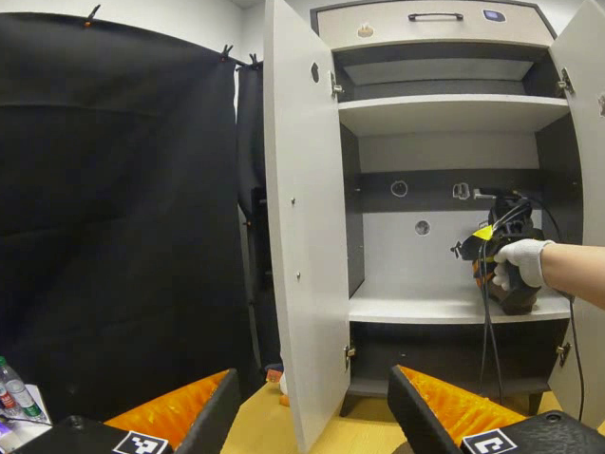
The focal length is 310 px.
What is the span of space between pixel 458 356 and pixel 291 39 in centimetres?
84.5

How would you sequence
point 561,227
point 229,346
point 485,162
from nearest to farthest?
point 561,227 → point 485,162 → point 229,346

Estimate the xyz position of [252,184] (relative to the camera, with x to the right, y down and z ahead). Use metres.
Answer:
(-0.242, -0.229, 1.425)

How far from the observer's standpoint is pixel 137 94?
0.946 meters

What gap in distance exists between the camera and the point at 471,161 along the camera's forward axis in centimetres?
73.8

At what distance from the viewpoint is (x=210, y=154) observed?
126.2cm

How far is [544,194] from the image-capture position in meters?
0.615

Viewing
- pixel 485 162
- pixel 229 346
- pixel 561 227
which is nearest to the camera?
pixel 561 227

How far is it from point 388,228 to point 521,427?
814mm

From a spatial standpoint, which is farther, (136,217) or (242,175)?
(242,175)

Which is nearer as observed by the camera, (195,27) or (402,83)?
(402,83)

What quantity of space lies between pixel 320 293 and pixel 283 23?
0.481 metres

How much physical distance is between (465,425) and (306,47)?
0.577 metres

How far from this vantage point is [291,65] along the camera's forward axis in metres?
0.394

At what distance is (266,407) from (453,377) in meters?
0.485

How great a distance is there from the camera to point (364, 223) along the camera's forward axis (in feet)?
2.873

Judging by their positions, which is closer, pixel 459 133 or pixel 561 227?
pixel 561 227

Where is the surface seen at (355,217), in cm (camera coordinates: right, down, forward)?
(13.8, -2.7, 78.2)

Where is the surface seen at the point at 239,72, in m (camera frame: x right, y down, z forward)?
(-0.343, -0.928, 1.398)

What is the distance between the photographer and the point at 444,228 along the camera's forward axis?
793mm

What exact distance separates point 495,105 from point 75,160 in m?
1.189

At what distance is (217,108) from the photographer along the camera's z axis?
1.280m

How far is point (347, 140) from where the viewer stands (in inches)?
28.06
